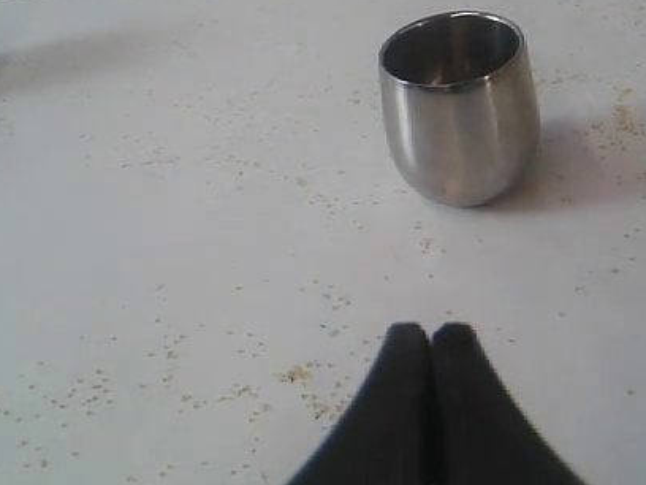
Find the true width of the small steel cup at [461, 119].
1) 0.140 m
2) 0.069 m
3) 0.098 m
2
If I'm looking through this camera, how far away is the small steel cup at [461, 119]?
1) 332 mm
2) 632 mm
1
